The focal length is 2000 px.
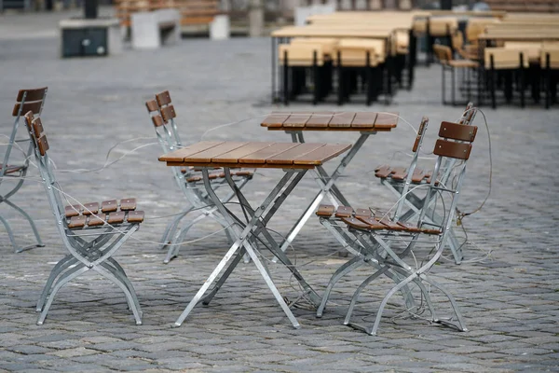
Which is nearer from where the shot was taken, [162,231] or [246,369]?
[246,369]

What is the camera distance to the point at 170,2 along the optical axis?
56.7 meters

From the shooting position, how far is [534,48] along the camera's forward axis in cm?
2904

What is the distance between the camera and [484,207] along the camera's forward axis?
16.3m

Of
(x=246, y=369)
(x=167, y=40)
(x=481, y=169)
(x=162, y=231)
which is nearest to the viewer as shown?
(x=246, y=369)

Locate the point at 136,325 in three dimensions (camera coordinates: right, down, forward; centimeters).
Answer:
(-75, 73, 1050)

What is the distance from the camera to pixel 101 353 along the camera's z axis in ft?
31.4

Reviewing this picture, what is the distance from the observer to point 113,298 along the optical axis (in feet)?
37.8

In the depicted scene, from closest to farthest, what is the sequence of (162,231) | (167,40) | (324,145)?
(324,145), (162,231), (167,40)

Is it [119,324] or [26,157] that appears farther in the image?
[26,157]

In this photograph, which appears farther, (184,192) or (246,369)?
(184,192)

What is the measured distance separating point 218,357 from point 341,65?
2014 cm

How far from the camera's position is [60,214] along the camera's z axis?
10661mm

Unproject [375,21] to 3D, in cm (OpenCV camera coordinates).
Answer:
(166, -283, 3445)

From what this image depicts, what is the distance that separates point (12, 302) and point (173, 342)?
1.74 meters

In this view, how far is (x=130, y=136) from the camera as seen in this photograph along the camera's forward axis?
23.5 meters

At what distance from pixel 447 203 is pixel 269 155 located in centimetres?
618

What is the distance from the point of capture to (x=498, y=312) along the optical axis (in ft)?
35.7

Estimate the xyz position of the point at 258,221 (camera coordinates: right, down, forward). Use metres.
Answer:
(-0.11, 0.19, 10.81)

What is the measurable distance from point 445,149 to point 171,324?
172 cm

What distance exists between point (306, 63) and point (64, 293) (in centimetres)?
1756

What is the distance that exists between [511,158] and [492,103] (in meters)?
8.08

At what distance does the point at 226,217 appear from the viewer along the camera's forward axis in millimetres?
10778
